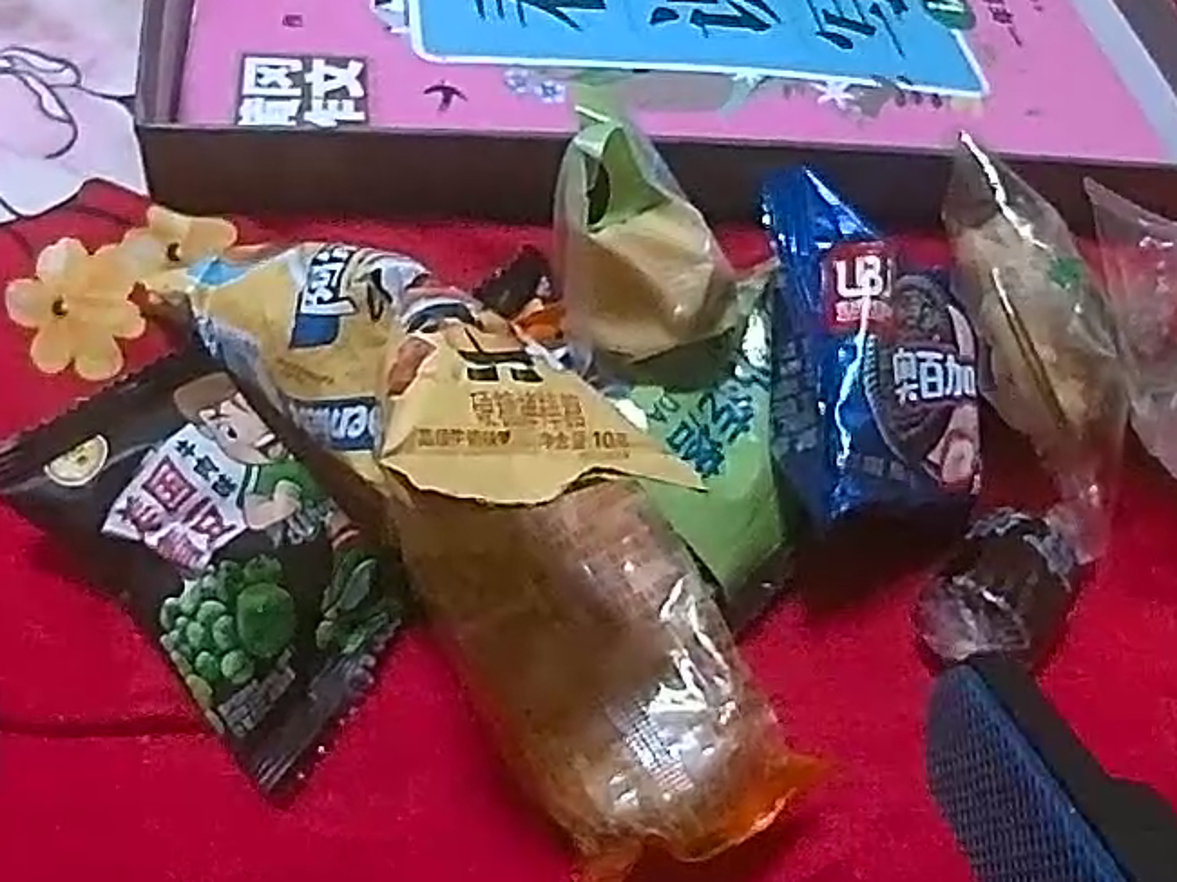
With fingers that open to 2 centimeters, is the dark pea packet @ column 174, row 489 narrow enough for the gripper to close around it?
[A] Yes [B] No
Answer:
[B]
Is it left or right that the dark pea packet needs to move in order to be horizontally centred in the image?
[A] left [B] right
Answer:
[B]
